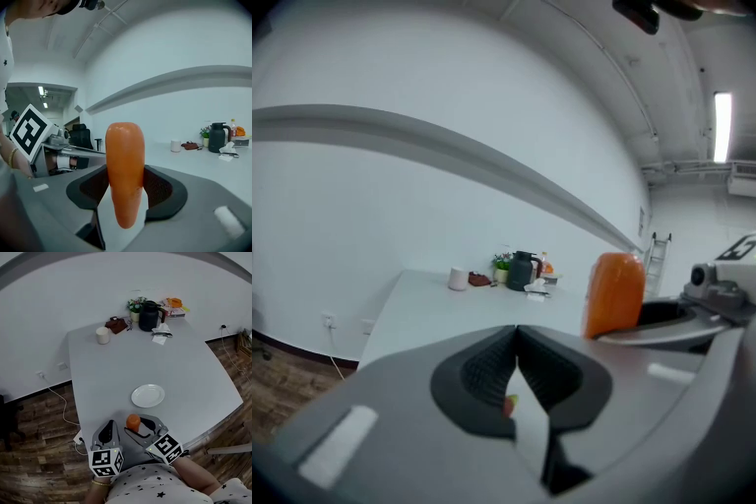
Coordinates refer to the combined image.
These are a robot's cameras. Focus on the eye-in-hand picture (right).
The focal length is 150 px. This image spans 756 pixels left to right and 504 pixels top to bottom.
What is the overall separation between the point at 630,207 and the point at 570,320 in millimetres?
2298

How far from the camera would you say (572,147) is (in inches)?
39.19

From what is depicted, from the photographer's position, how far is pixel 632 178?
70.96 inches

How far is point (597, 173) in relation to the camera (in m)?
1.21

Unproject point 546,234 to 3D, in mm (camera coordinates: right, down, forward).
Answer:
(343, -139, 1155)

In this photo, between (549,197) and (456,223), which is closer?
(456,223)

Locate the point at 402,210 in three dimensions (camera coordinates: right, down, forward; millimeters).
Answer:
(-511, -208, 653)

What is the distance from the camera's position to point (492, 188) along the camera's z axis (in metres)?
0.88

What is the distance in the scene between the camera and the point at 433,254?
2.510ft

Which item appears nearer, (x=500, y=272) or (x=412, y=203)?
(x=412, y=203)

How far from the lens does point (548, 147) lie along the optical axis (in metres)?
0.87

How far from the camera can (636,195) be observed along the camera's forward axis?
6.390 ft

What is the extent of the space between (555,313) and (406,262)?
758 millimetres

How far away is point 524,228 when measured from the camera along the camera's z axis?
1.04 metres

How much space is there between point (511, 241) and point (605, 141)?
5.545ft

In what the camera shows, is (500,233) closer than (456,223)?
No

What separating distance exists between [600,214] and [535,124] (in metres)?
1.02

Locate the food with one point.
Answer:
[613, 294]
